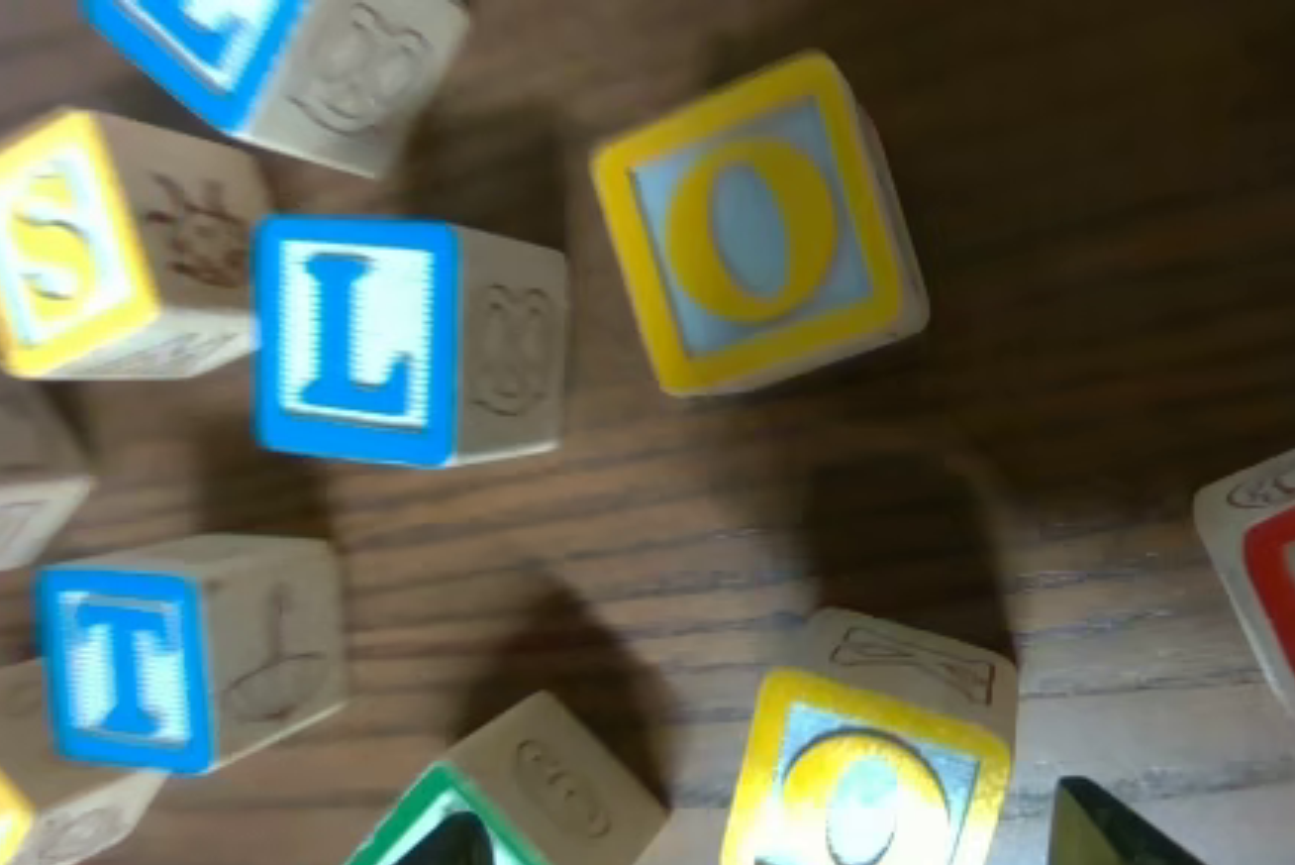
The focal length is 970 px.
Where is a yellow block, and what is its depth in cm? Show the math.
Location: (877, 774)
Endpoints: (741, 777), (989, 852)
Apparent span = sqrt((989 - 741)^2 + (852 - 777)^2) = 259 px
Physical span ≈ 3.0 cm
Depth = focal length * physical span / apparent span = 970 * 3.0 / 259 = 11.2 cm
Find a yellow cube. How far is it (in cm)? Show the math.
Location: (744, 191)
Endpoints: (713, 96), (804, 370)
Apparent span = sqrt((804 - 713)^2 + (370 - 96)^2) = 289 px
Physical span ≈ 3.1 cm
Depth = focal length * physical span / apparent span = 970 * 3.1 / 289 = 10.4 cm
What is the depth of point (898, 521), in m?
0.136
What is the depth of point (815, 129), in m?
0.102
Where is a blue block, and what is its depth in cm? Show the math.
Location: (354, 277)
Endpoints: (357, 221), (357, 459)
Apparent span = 459 - 221 = 238 px
Physical span ≈ 3.0 cm
Depth = focal length * physical span / apparent span = 970 * 3.0 / 238 = 12.2 cm
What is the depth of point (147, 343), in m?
0.139
